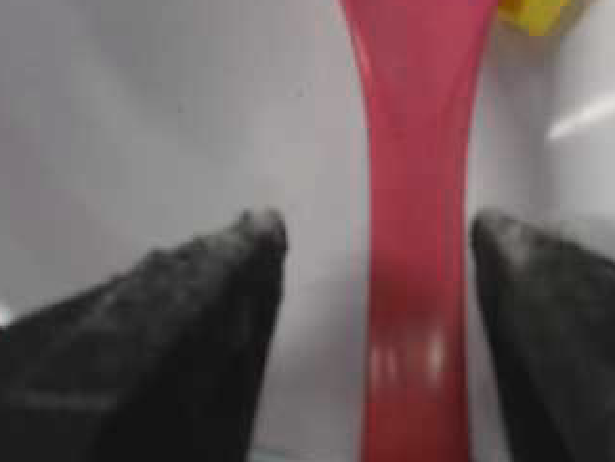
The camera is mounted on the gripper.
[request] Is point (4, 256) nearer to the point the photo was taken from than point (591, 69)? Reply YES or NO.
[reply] YES
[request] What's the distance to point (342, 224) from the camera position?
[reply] About 7.5 inches
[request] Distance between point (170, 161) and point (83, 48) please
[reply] About 0.8 inches
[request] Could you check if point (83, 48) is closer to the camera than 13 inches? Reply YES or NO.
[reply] YES
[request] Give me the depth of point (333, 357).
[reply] About 6.7 inches
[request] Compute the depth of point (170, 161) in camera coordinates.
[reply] About 7.5 inches
